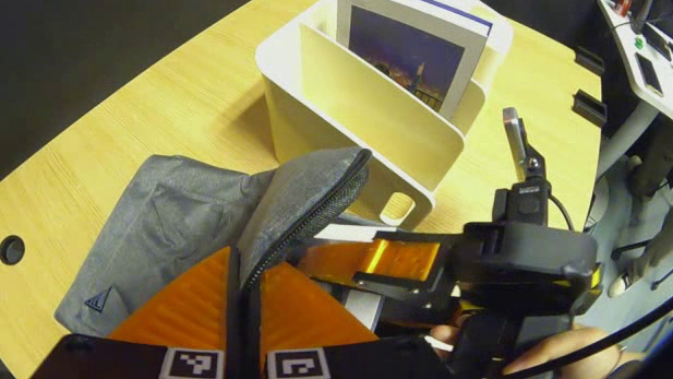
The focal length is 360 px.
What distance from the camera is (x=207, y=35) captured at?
1.922ft

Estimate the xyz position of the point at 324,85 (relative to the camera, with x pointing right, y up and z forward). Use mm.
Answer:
(-12, 149, 431)

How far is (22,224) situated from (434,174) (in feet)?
2.012

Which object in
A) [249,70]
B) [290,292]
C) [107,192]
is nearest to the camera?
[290,292]

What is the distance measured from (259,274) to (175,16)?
579 millimetres

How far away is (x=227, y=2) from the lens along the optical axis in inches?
22.89

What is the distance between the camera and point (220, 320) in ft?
0.313

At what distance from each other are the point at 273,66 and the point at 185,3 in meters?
0.304

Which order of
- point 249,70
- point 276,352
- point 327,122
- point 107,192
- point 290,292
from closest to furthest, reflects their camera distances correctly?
point 276,352, point 290,292, point 327,122, point 107,192, point 249,70

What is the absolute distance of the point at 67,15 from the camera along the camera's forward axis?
30.0 centimetres

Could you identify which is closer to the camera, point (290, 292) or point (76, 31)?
point (290, 292)

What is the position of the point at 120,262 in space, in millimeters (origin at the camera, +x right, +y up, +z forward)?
(-258, -119, 372)

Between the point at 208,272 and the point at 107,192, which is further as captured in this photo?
the point at 107,192

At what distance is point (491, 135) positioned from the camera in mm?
550

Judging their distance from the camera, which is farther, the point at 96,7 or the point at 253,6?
the point at 253,6

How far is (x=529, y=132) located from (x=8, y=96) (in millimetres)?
850

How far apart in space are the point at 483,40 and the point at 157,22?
50.7 centimetres

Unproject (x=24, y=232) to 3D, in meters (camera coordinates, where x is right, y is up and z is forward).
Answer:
(-0.459, -0.109, 0.378)

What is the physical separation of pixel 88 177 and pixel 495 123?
675 millimetres

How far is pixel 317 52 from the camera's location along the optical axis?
1.264 feet

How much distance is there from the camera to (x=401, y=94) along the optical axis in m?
0.371

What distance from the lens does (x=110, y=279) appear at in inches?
14.17

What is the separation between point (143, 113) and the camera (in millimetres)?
495
